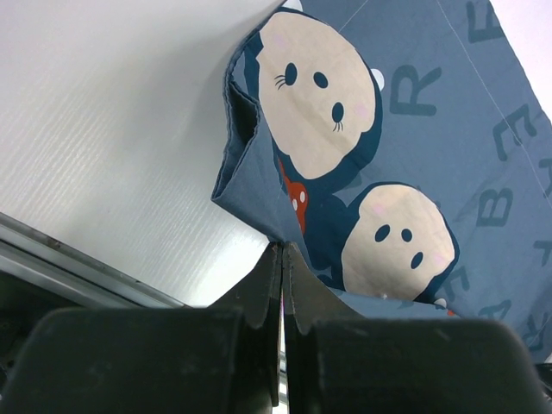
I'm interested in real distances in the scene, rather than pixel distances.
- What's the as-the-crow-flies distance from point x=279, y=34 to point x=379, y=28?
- 0.096 m.
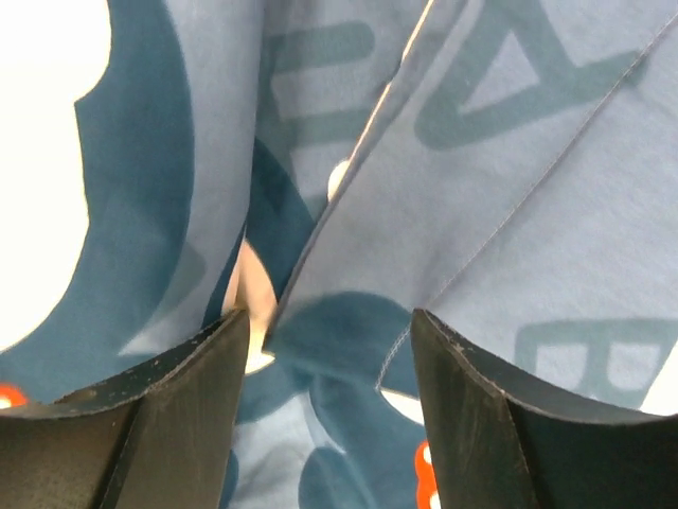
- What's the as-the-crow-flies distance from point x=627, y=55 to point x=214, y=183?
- 0.113 m.
